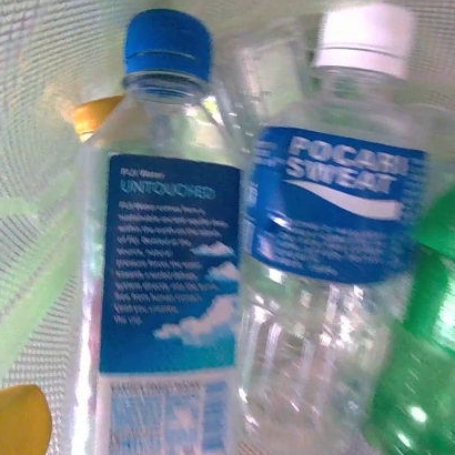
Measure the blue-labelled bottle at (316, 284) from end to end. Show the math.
Physical span: about 16.8 cm
Opposite edges: (284, 454), (370, 5)
Span in the image = sqrt((370 - 284)^2 + (454 - 5)^2) = 457 px
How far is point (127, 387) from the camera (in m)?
0.12
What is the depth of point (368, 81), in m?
0.14
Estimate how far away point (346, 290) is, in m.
0.15
